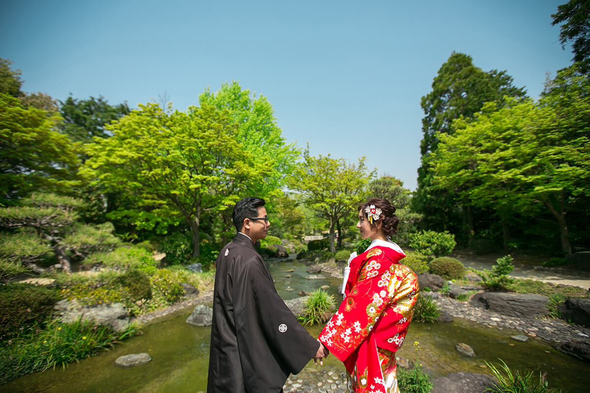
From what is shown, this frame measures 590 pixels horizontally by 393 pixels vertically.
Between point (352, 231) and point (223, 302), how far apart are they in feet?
66.7

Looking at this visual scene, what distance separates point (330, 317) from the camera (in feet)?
20.6

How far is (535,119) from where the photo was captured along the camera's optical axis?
10.8 m

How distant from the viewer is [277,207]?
2078cm

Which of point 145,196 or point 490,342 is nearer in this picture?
point 490,342

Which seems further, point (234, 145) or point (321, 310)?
point (234, 145)

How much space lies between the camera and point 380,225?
2.19 metres

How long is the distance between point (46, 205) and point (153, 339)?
196 inches

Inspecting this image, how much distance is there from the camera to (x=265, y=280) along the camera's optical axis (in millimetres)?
1922

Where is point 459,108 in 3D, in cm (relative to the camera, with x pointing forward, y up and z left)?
(1956, 753, -1407)

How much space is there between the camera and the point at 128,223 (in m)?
13.6

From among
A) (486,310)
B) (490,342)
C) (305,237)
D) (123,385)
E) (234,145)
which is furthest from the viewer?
(305,237)

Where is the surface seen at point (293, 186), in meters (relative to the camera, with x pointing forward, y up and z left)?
(18.16, 0.80, 0.14)

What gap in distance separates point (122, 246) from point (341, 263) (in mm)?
11795

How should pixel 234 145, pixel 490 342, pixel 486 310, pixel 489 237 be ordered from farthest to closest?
pixel 489 237
pixel 234 145
pixel 486 310
pixel 490 342

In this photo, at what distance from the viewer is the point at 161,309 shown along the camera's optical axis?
738 cm

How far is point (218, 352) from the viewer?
185 cm

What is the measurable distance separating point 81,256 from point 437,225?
23418mm

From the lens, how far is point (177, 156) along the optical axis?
10969 millimetres

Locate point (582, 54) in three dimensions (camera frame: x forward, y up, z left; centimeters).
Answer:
(780, 484, -979)

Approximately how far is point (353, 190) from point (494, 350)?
43.2ft

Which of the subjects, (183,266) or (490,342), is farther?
(183,266)

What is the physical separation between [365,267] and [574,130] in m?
13.4
